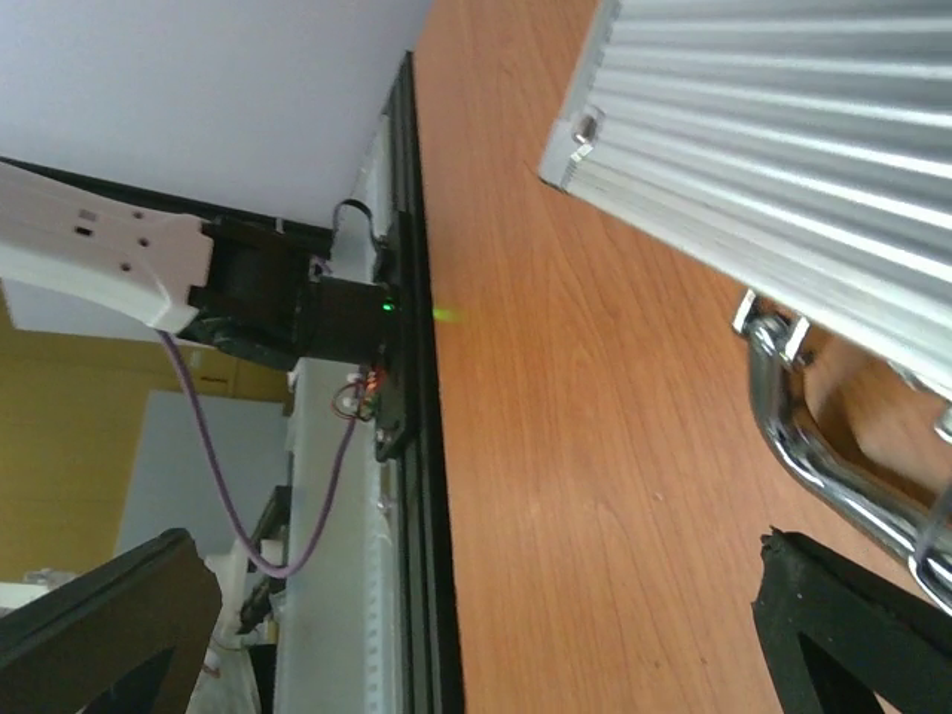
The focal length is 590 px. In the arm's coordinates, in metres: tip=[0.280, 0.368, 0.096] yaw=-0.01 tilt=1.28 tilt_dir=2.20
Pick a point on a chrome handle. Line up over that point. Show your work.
Chrome handle: at (914, 534)
Going straight down, the gripper lands at: (823, 580)
Gap right in the image ≈ 0.026 m
Gap up in the image ≈ 0.006 m
Image right, in the arm's axes = (cos(yaw), sin(yaw)) = (cos(-0.01), sin(-0.01)) = (1.000, -0.010)
Image up, in the arm's axes = (-sin(yaw), cos(yaw)) = (0.010, 1.000)
Move = gap right × image right + gap up × image up = 0.026 × (1.000, -0.010) + 0.006 × (0.010, 1.000) = (0.026, 0.006) m
New position = tip + move = (0.280, 0.368) + (0.026, 0.006) = (0.306, 0.374) m
Distance to move = √(0.026² + 0.006²) = 0.027 m
Lined up before moving (within 0.02 m)? 0.027 ≥ 0.02, so no
